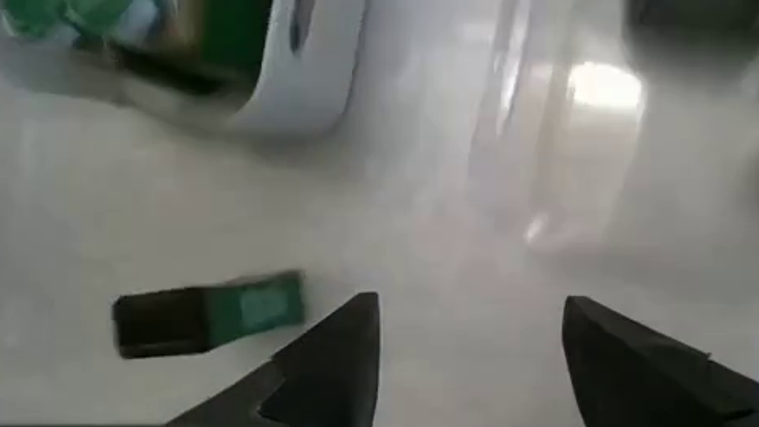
**What is the depth gap between the gripper fingertips and the tin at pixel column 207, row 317, along the approach direction only?
(1) 8.2 cm (2) 11.6 cm**
2

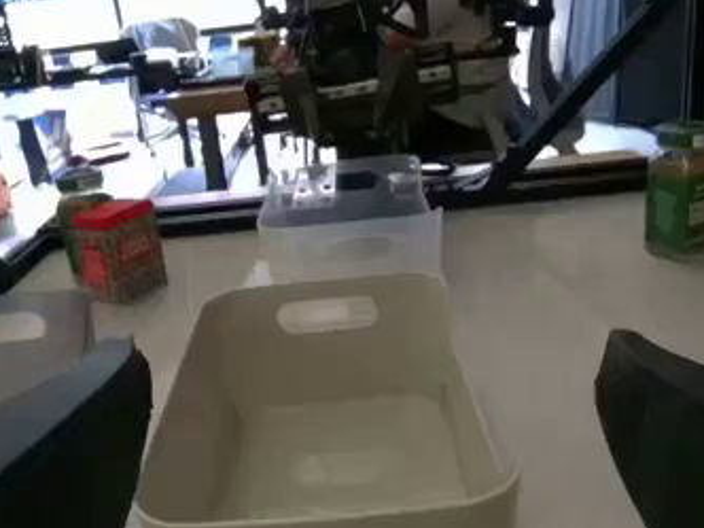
**What is the depth gap between the gripper fingertips and the white bin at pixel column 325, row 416, along the approach direction only?
(1) 45.1 cm (2) 24.3 cm (3) 7.1 cm (4) 13.1 cm**
2

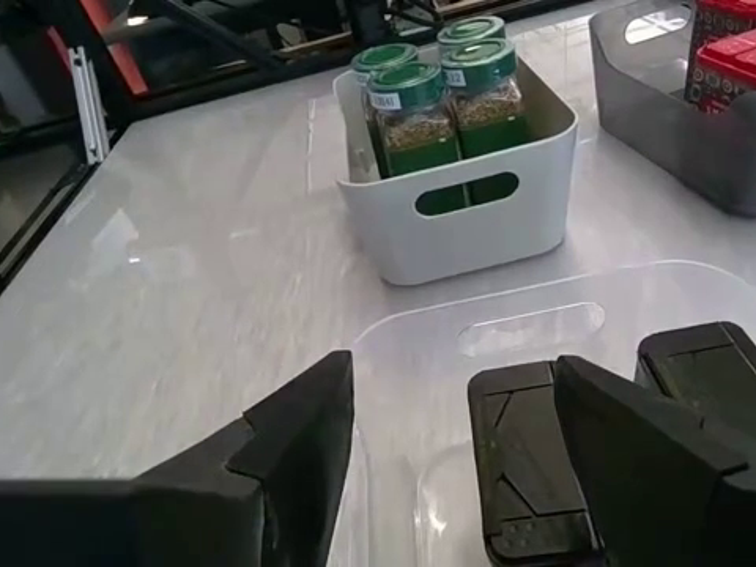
**What is the depth gap between the gripper fingertips and the white bin at pixel column 388, row 237, along the approach direction only?
(1) 19.7 cm (2) 13.9 cm**
1

